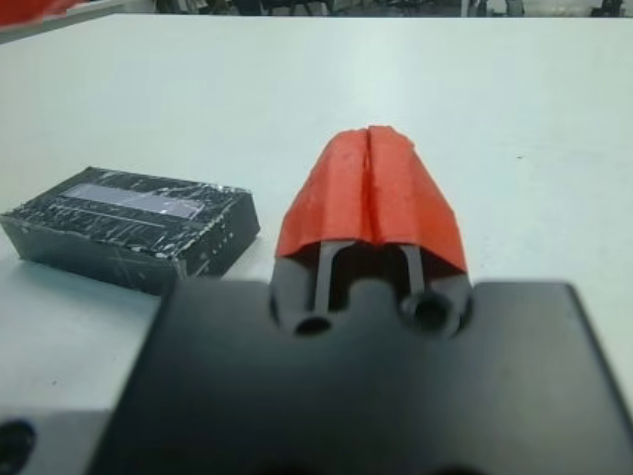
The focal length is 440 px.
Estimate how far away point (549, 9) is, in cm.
245.0
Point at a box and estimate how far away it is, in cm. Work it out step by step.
Pixel: (132, 231)
Edge pixels: (5, 214), (245, 247)
Size in pixels = sqrt((245 - 5)**2 + (247 - 214)**2) = 242 px
Real size ~ 12.1 cm
Depth = focal length * real size / size in pixels = 440 * 12.1 / 242 = 22.0 cm
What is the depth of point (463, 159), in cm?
28.5
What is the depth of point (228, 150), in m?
0.322
